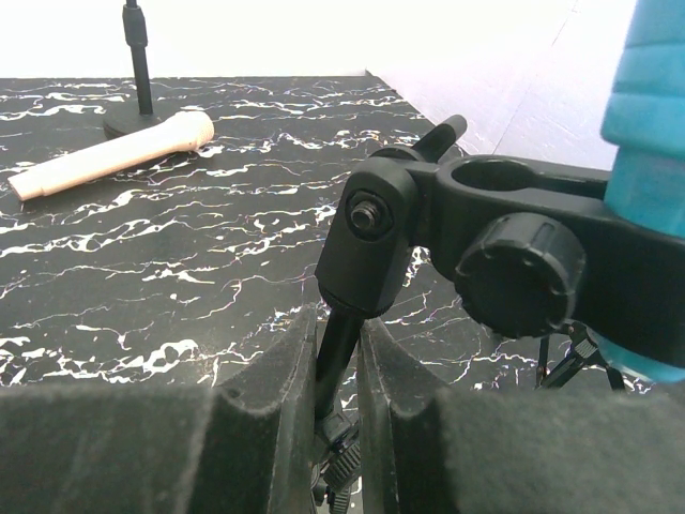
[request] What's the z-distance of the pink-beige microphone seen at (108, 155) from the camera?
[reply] Around 47.2 cm
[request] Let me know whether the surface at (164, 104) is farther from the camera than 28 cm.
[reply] Yep
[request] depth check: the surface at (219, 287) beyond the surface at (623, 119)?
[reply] Yep
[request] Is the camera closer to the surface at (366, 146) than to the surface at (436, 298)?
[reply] Nope
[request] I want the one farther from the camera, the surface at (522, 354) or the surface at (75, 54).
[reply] The surface at (75, 54)
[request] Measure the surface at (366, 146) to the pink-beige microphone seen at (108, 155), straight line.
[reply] Around 35.8 cm
